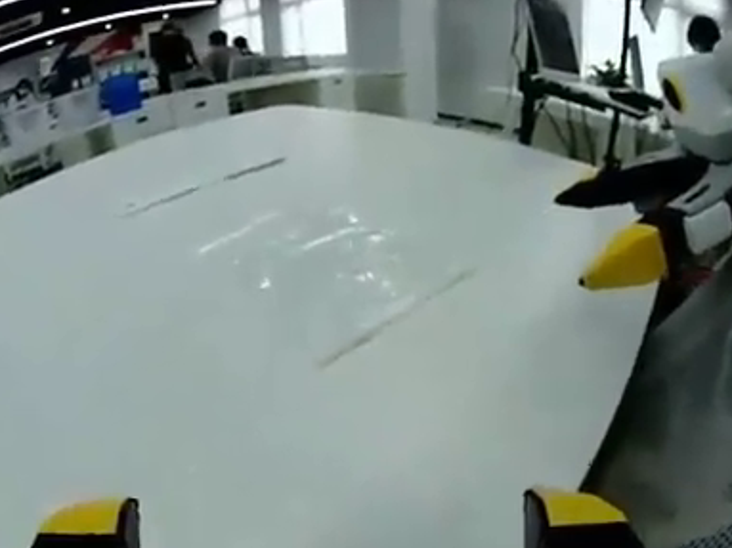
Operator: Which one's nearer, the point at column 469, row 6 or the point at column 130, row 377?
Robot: the point at column 130, row 377
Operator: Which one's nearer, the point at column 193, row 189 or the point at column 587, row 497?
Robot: the point at column 587, row 497
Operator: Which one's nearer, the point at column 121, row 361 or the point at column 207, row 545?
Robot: the point at column 207, row 545
